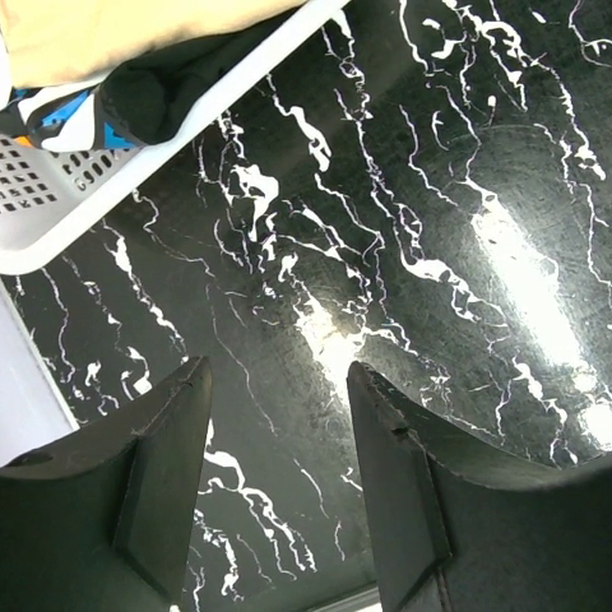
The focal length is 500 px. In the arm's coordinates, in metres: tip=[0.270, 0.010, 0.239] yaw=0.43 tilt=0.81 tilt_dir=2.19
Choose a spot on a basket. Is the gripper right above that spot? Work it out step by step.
Basket: pixel (13, 203)
Going straight down, the gripper lands at: (342, 316)
Gap right in the image: about -0.225 m
Gap up in the image: about 0.078 m
Image right, in the arm's axes = (cos(yaw), sin(yaw)) = (cos(0.43), sin(0.43)) = (0.909, 0.417)
Image up, in the arm's axes = (-sin(yaw), cos(yaw)) = (-0.417, 0.909)
Move = gap right * image right + gap up * image up = -0.225 * (0.909, 0.417) + 0.078 * (-0.417, 0.909) = (-0.237, -0.023) m
Goal = tip + move = (0.270, 0.010) + (-0.237, -0.023) = (0.033, -0.013) m
Length of the move = sqrt((-0.237)^2 + (-0.023)^2) = 0.238 m
Lined up (within 0.02 m)? 0.238 >= 0.02, so no
